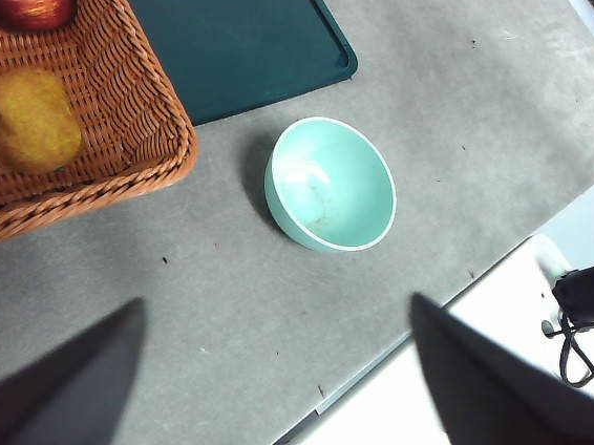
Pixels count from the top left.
Prompt: If the image were mirrored left to right before planning, on which side, right or left, would the brown wicker basket at column 140, row 140 appear? Answer in JSON.
Response: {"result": "right"}

Prompt: Is the brown wicker basket at column 140, row 140 closer to the image's right edge than to its left edge? Answer in JSON.
Response: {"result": "no"}

